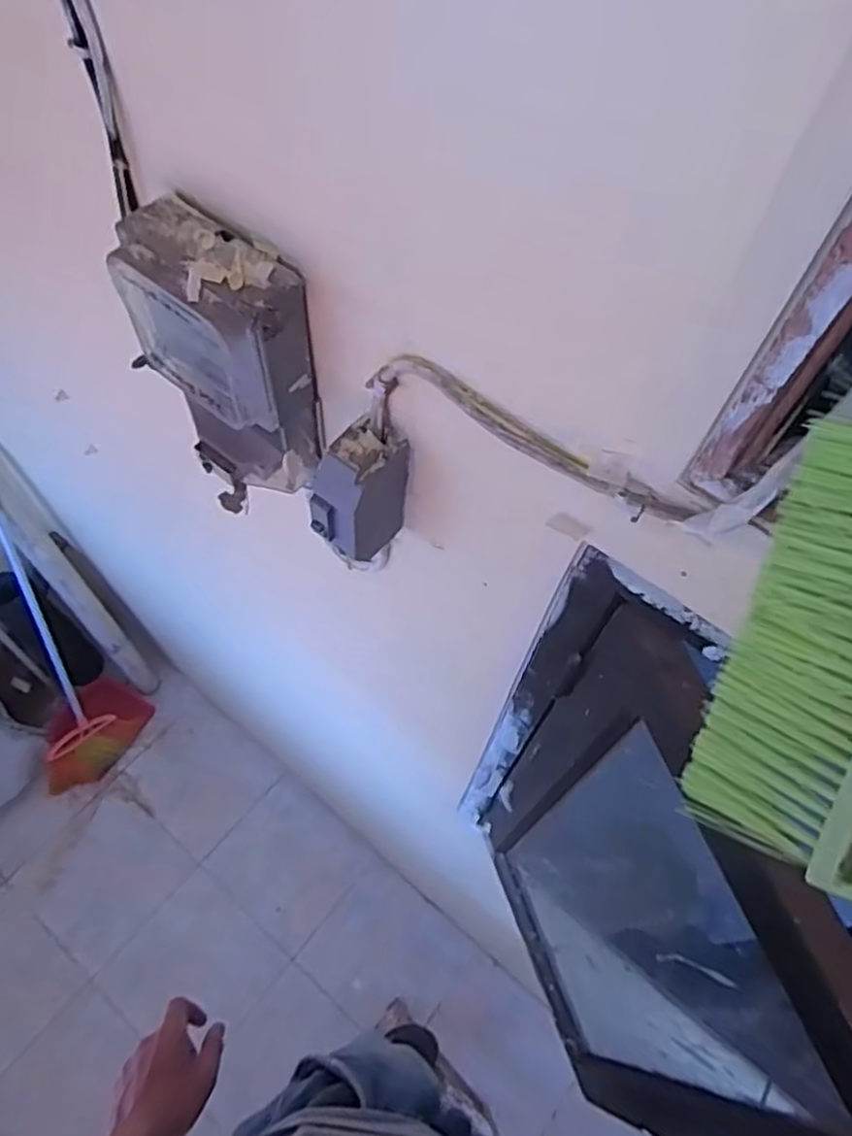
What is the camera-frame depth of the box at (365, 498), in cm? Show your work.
Opposite edges: (364, 415), (364, 564)
Real size across the view ≈ 11.8 cm
Apparent size = 564 − 415 = 149 px
Focal length ≈ 710 px
Distance = focal length × real size / apparent size = 710 × 11.8 / 149 = 56.2 cm
